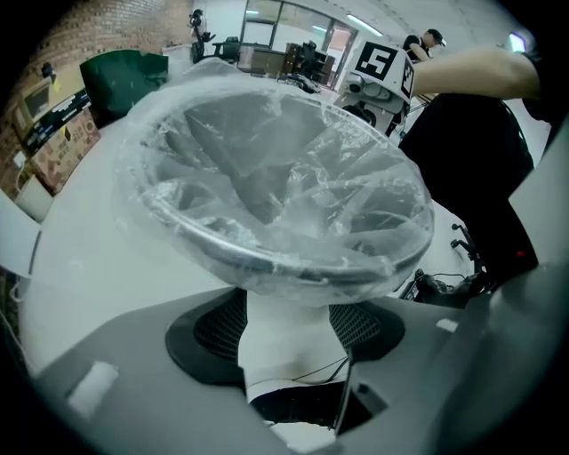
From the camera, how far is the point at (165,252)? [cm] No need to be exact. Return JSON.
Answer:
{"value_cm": 27}
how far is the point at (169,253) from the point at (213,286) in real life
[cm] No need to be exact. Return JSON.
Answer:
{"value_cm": 14}
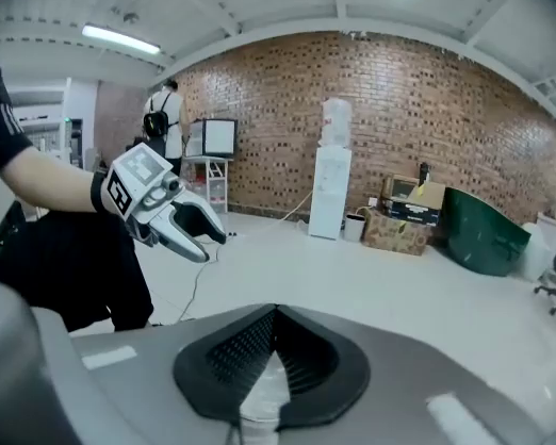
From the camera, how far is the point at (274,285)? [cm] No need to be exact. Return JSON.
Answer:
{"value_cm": 85}
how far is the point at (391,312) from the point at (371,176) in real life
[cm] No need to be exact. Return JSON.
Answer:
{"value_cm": 141}
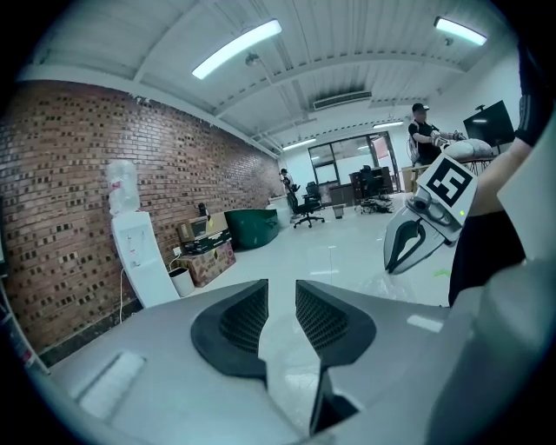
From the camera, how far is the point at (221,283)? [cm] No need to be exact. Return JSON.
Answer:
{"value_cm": 116}
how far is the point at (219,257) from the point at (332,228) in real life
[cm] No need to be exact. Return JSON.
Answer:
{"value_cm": 180}
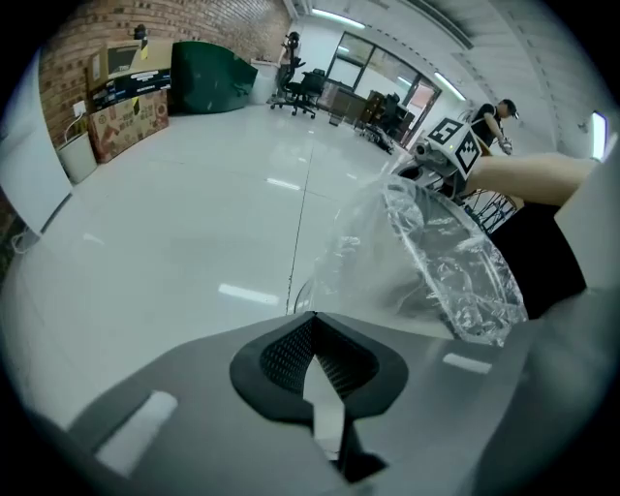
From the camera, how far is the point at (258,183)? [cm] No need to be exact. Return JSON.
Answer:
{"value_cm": 53}
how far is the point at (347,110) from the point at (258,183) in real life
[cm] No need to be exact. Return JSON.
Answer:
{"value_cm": 380}
